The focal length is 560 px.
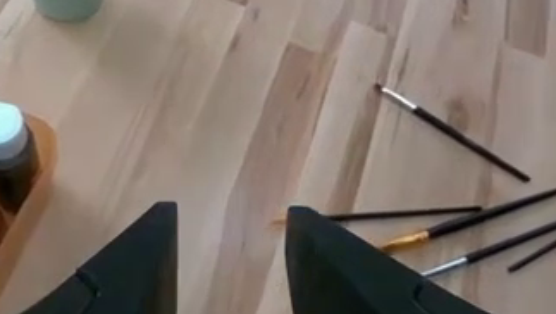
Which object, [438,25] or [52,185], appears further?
[438,25]

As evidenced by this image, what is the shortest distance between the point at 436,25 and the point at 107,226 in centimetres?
34.6

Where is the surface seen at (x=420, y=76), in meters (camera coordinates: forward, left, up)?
(0.498, -0.118, 0.068)

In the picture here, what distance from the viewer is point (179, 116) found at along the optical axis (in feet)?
1.369

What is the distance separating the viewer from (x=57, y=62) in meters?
0.406

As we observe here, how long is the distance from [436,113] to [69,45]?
302 mm

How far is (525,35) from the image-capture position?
1.811ft

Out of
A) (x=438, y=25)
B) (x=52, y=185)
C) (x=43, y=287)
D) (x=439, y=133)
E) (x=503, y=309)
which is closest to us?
(x=43, y=287)

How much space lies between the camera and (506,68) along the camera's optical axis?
1.730 ft

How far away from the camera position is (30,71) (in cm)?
39.7

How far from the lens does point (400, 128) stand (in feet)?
1.537

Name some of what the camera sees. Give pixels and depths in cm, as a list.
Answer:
- tray (0, 233): 29.9 cm

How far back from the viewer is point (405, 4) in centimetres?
53.0

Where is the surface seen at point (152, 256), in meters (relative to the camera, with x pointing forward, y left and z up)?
(0.080, 0.018, -0.014)

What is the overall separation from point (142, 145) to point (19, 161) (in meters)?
0.119

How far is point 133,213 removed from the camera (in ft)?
1.231

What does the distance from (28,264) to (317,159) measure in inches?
8.72

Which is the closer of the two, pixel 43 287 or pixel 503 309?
pixel 43 287
